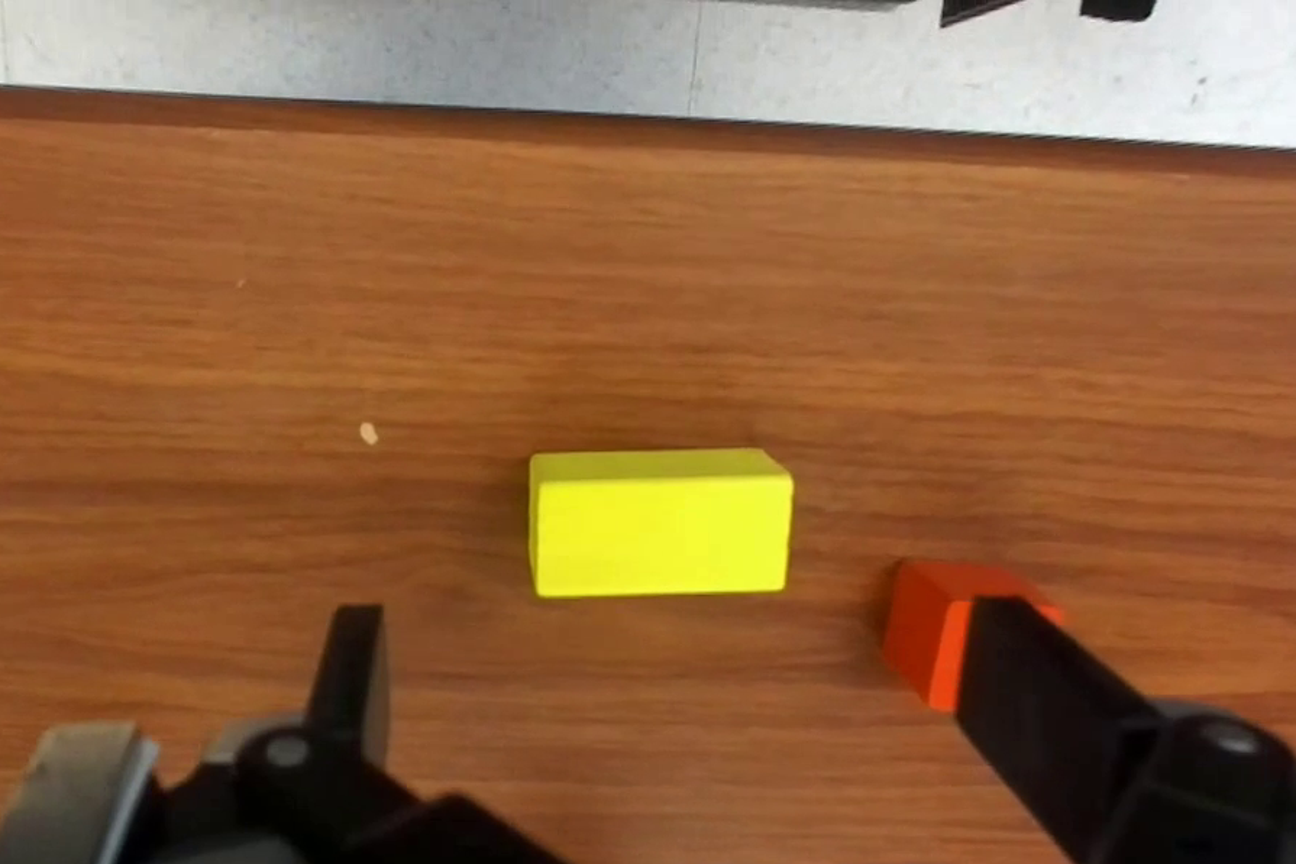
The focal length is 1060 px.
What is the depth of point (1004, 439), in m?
0.279
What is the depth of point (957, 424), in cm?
27.7
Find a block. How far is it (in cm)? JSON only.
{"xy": [659, 530], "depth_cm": 25.3}
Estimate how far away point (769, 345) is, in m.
0.269
